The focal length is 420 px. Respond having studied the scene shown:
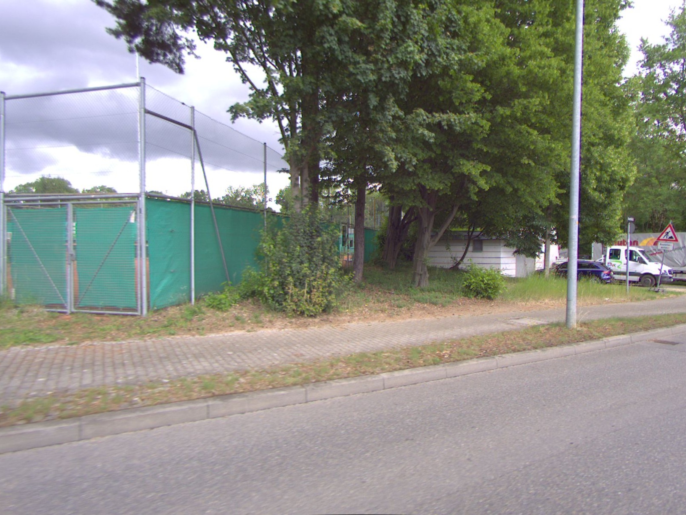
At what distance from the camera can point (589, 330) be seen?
790 centimetres

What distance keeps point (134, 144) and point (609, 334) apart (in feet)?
30.4

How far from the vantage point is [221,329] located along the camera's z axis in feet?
23.0

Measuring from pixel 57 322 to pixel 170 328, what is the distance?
1891mm

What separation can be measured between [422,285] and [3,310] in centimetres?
953

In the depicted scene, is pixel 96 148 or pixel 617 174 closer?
pixel 96 148

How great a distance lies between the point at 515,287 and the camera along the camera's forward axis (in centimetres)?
1234

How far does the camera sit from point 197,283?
938 cm

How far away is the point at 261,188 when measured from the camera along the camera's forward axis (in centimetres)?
1206

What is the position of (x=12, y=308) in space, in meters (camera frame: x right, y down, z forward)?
(-6.03, 0.90, 8.04)

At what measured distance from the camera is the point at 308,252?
27.2 feet

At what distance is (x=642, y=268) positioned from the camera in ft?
78.9

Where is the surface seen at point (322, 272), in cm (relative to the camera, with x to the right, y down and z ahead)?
(-40, 29, 856)

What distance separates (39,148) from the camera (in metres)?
8.26

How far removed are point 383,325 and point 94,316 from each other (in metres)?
5.17

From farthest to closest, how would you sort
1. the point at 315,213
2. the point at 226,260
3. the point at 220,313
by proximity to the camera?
the point at 226,260
the point at 315,213
the point at 220,313

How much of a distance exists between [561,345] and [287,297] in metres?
4.88

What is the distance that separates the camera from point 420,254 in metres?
12.8

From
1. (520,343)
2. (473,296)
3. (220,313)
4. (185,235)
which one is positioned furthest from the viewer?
(473,296)

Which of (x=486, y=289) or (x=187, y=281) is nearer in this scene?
(x=187, y=281)

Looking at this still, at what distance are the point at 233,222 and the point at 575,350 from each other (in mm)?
8056

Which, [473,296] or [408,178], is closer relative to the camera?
[408,178]

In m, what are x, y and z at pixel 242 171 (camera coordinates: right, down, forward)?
(-2.60, -2.13, 11.06)
